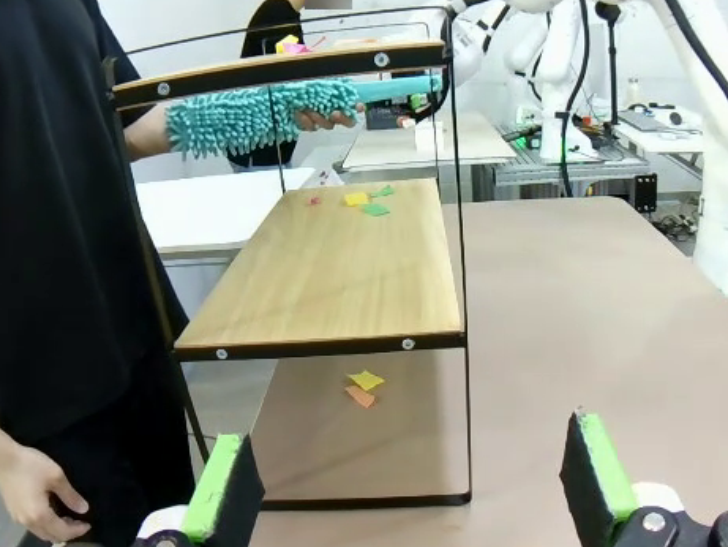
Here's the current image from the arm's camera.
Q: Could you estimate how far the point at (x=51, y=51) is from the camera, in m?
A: 0.519 metres
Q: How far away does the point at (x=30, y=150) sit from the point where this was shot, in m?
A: 0.477 metres
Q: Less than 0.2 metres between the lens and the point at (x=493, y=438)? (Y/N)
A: N
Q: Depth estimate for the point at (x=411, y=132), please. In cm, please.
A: 235.8 centimetres
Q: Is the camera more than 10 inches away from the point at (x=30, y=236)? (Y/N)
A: Y
